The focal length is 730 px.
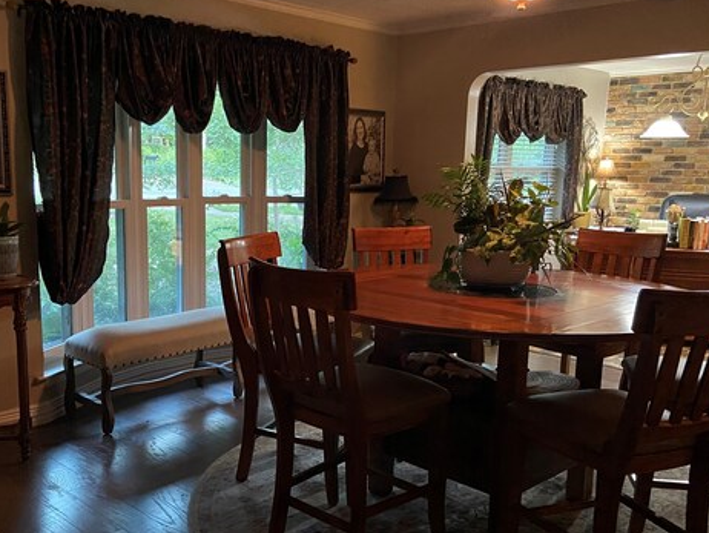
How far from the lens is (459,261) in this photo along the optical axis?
2.95 metres

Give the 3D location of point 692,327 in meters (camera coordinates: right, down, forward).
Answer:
(0.84, 0.15, 1.87)

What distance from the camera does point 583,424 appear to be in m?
2.16

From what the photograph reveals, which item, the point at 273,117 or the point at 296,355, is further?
the point at 273,117

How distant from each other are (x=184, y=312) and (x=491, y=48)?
2.66 m

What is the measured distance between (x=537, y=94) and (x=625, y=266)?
10.8ft

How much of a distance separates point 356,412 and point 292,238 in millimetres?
2980

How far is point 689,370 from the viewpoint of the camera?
1993mm

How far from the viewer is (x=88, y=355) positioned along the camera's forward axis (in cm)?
342

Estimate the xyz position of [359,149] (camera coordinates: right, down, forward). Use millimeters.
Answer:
(34, -823, 5217)

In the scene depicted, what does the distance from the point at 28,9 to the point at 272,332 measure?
2097 millimetres

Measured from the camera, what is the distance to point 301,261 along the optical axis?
5133 mm

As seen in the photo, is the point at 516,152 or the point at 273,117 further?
the point at 516,152

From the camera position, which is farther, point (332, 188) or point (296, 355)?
point (332, 188)

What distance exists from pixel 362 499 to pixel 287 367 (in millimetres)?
464

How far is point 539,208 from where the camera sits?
9.03 feet

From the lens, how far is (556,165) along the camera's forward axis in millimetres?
7621

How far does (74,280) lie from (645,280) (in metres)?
2.79

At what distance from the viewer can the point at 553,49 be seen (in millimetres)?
4699

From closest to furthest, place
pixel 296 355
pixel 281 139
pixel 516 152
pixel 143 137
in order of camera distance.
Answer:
pixel 296 355 → pixel 143 137 → pixel 281 139 → pixel 516 152

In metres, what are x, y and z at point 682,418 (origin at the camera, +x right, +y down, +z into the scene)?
(0.89, 0.42, 2.04)

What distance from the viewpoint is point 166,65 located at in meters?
3.84

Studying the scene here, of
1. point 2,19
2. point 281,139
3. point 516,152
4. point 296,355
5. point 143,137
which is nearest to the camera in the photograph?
point 296,355
